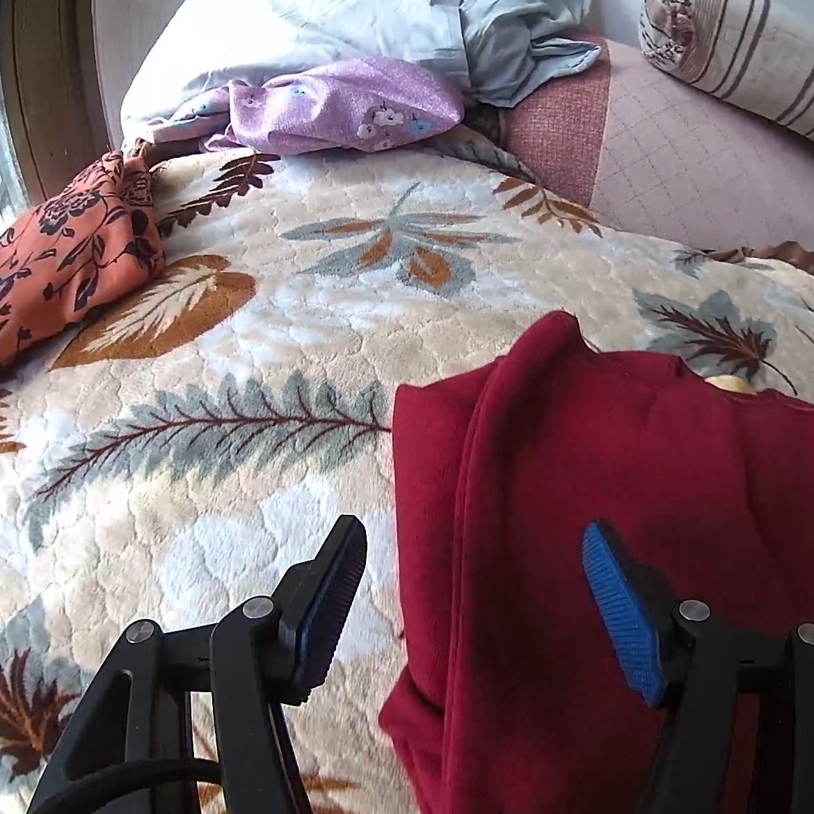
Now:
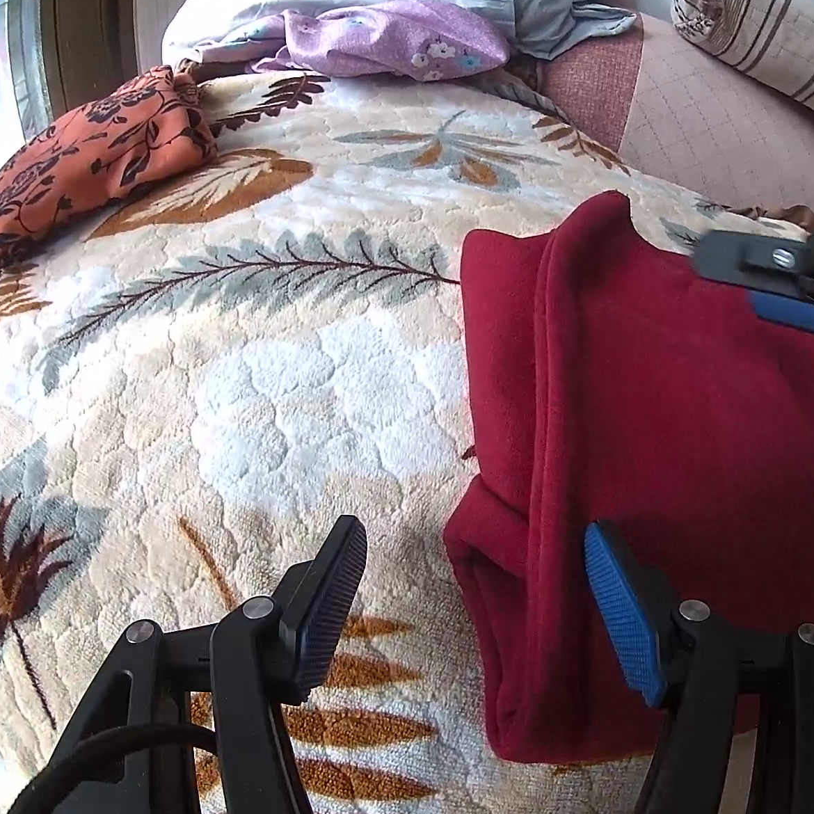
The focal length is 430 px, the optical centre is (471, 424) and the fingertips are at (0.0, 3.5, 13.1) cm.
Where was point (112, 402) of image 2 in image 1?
[91, 574]
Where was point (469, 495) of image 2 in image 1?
[399, 687]
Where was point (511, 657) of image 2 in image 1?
[438, 809]
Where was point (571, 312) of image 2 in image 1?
[499, 478]
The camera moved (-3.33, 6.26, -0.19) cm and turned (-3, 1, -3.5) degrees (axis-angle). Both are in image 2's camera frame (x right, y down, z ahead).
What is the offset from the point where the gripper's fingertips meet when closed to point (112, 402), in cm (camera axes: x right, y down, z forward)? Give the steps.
In image 1: (91, 574)
Lens distortion: too large to triangulate
Depth by eye: about 13.7 cm
Right of the camera: about -15.5 cm
Down from the camera: about -1.0 cm
From the fingertips = (right, down, depth) - fingertips = (-15.5, -1.0, 13.7) - (0.0, 3.5, 13.1) = (-15.5, -4.5, 0.6) cm
Would the fingertips close on that exact spot? no
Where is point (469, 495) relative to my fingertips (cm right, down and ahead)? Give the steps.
In image 1: (399, 687)
Lens distortion: too large to triangulate
Depth by eye: about 13.8 cm
Right of the camera = (x - centre x) * depth / focal length = (469 - 471) * 13.8 / 430 = -0.1 cm
Down from the camera = (y - centre y) * depth / focal length = (495 - 424) * 13.8 / 430 = 2.3 cm
From the fingertips = (right, down, depth) - fingertips = (-0.1, 2.3, 13.8) - (0.0, 3.5, 13.1) = (-0.1, -1.2, 0.7) cm
Would the fingertips close on that exact spot? maybe
